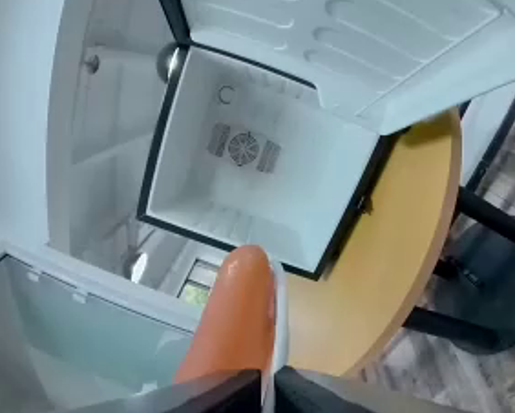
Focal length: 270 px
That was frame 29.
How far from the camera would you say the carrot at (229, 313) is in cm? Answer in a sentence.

In this image, the depth of the carrot at (229, 313) is roughly 12.8 cm.

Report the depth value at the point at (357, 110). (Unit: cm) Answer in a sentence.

From the viewpoint of this photo, the point at (357, 110) is 43.4 cm away.

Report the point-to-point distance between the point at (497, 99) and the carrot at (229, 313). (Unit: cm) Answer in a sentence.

A straight line from the point at (497, 99) to the carrot at (229, 313) would be 164.7 cm long.

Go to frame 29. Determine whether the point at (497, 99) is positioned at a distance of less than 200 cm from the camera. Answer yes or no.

yes

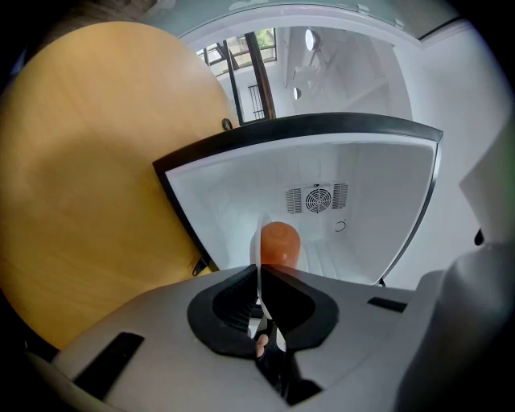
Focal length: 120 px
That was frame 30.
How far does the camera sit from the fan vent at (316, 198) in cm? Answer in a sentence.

Seen from the camera, the fan vent at (316, 198) lies at a depth of 34.9 cm.

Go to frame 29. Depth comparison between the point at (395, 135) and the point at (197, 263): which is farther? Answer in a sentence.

Between the point at (395, 135) and the point at (197, 263), the one lying at greater depth is the point at (197, 263).

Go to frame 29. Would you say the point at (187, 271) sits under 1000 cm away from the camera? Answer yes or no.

yes

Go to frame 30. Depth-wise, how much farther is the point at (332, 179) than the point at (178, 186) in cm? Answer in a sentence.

From the camera, the point at (332, 179) is more distant than the point at (178, 186) by 15.1 cm.

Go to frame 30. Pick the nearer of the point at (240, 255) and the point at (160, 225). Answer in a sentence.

Of the point at (240, 255) and the point at (160, 225), the camera is closer to the point at (160, 225).

